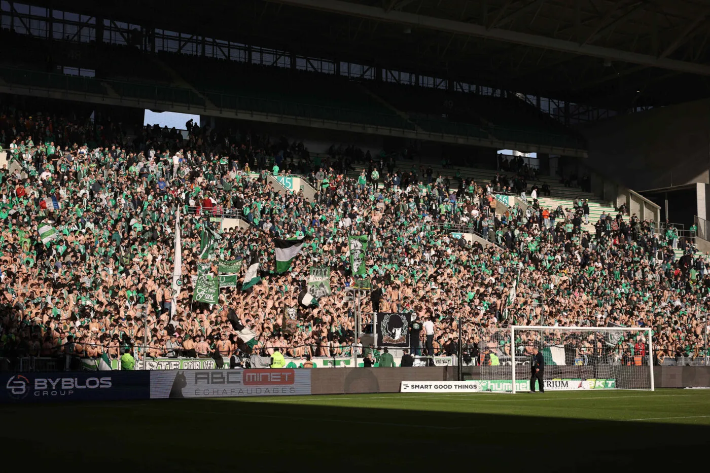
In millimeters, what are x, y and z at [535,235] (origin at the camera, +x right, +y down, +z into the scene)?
(9617, -54, 47031)

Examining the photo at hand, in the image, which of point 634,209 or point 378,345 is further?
point 634,209

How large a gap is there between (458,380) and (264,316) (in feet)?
22.2

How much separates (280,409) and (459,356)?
10.1 meters

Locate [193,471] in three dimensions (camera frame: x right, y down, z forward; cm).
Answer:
(-176, 257, 964)

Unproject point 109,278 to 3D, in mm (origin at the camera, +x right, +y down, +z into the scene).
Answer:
(-7999, 1370, 28703)

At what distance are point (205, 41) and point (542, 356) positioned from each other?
34.4 meters

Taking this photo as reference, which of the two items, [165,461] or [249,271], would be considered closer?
[165,461]

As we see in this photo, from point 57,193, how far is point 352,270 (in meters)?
11.5

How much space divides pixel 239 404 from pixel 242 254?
1237 cm

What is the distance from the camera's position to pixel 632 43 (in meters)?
50.0

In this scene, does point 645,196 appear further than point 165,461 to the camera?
Yes

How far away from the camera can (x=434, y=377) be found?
29.0 meters

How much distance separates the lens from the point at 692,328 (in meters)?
40.3

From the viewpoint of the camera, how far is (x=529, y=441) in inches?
487

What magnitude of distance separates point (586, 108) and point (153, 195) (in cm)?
4219

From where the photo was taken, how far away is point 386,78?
6078 centimetres

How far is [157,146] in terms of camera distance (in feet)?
139

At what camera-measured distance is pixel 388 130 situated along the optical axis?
178ft

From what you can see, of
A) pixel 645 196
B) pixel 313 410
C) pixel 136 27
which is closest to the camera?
pixel 313 410

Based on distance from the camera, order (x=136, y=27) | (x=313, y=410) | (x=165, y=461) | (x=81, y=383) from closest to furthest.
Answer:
(x=165, y=461) < (x=313, y=410) < (x=81, y=383) < (x=136, y=27)

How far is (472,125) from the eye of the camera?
5803 cm

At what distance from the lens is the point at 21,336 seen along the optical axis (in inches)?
957
